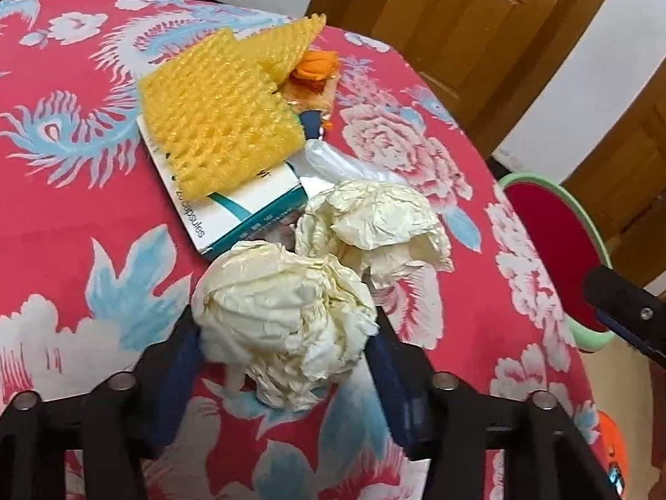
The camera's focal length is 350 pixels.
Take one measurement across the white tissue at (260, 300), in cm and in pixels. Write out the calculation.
Physical span ≈ 5.4 cm
Edges: (212, 263), (351, 369)
Span in pixels = √((351 - 212)² + (369 - 263)²) = 175 px
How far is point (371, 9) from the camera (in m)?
1.33
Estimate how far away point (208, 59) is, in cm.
14.8
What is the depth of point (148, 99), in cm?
15.2
